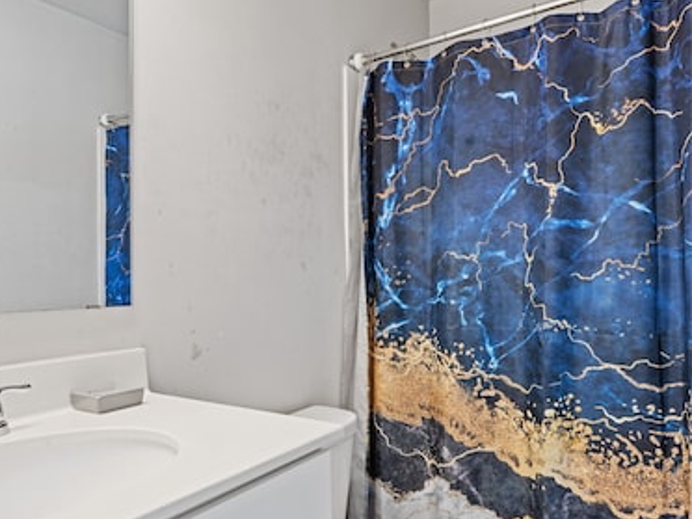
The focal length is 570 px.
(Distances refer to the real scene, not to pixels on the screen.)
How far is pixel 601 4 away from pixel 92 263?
1.89 m

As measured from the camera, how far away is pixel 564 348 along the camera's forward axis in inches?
63.0

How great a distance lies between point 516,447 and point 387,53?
4.31 ft

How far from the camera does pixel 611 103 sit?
1.55 m

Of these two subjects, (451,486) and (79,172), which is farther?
(451,486)

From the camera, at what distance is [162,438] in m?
0.94

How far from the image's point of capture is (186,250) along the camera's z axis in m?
1.37

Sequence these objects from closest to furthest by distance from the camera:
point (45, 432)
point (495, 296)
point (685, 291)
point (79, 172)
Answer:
point (45, 432)
point (79, 172)
point (685, 291)
point (495, 296)

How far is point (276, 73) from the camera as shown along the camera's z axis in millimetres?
1674

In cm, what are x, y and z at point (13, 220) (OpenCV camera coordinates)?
(-63, -7, 107)

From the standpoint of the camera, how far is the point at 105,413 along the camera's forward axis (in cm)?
107

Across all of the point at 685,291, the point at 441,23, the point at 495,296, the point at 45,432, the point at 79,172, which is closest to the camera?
the point at 45,432

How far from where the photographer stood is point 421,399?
6.06 feet

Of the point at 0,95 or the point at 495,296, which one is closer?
the point at 0,95

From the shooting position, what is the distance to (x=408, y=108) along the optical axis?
6.25 feet

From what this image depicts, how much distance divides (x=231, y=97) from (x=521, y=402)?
1.18 m

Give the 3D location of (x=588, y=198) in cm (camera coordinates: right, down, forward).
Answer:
(65, -16, 158)

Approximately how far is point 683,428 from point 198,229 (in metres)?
1.31

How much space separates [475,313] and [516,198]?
0.36m

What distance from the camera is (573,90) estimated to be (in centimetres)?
162

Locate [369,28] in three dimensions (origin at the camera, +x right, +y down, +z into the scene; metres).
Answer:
(0.08, -0.83, 2.10)

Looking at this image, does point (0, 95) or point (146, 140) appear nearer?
point (0, 95)

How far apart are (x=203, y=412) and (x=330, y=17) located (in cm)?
138
